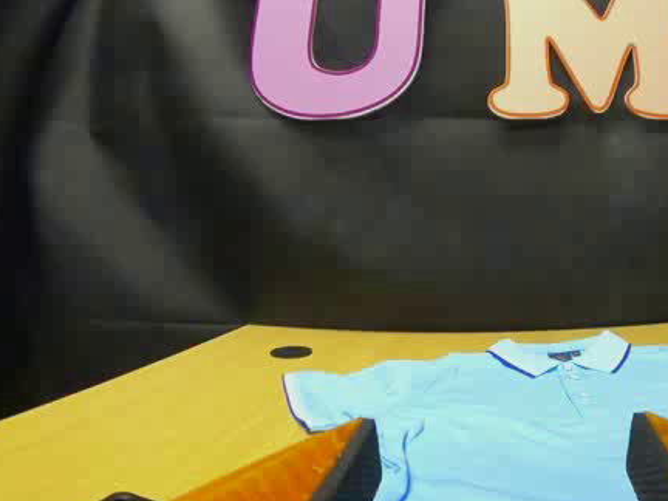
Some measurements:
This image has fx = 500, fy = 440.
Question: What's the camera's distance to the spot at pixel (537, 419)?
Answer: Maybe 32.8 centimetres.

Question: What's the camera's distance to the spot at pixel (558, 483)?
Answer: Maybe 22.9 centimetres.

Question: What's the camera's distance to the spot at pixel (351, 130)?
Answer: Maybe 68.0 centimetres.

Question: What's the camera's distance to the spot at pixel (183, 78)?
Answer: Maybe 73.8 centimetres.

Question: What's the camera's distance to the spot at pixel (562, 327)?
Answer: Maybe 61.9 centimetres.

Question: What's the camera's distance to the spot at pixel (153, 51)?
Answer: Maybe 75.1 centimetres.

